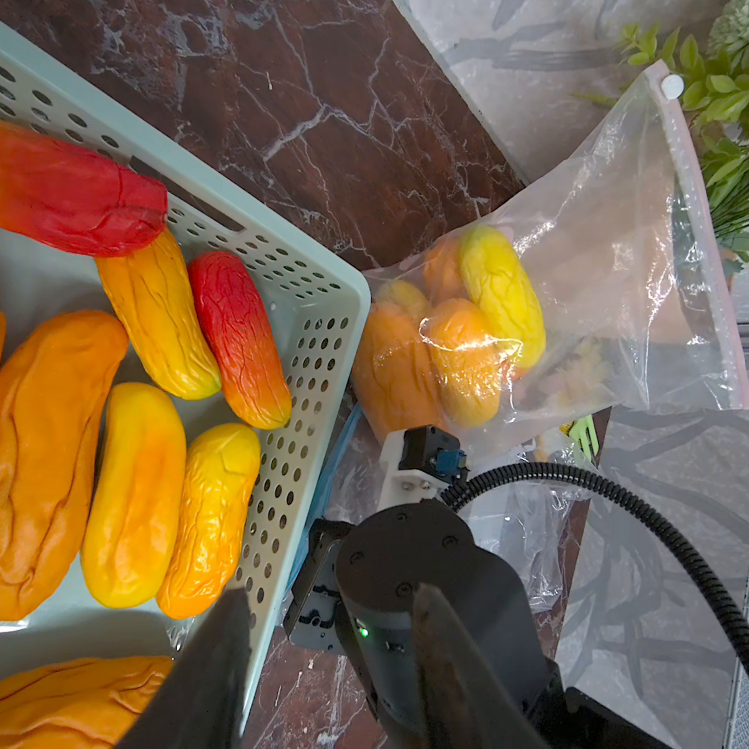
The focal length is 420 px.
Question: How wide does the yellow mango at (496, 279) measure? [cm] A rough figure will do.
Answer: 5 cm

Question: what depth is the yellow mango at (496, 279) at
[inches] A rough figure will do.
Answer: 13 in

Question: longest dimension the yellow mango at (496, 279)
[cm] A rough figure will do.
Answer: 11 cm

